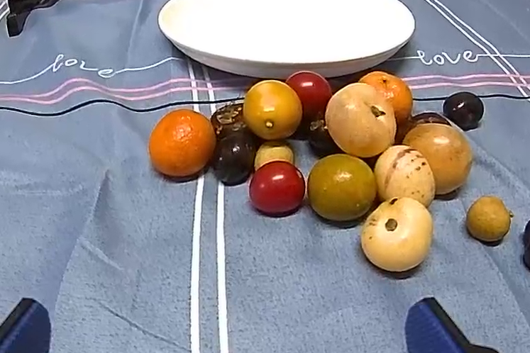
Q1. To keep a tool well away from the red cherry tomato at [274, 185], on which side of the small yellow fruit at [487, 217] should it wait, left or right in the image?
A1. right

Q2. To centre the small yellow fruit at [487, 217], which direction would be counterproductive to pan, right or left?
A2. left

